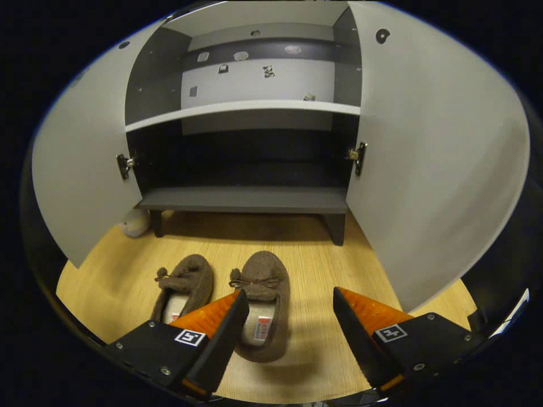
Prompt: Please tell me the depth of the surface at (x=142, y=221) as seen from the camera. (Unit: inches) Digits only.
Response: 16.9

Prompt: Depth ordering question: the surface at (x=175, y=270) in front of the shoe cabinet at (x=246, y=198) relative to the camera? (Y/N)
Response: Y

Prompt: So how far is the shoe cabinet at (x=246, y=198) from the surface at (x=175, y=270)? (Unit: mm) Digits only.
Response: 216

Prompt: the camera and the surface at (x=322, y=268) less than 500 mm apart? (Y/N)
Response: Y

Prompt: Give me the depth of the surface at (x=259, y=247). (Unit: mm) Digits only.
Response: 417

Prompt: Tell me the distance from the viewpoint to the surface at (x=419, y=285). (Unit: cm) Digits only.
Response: 11.5

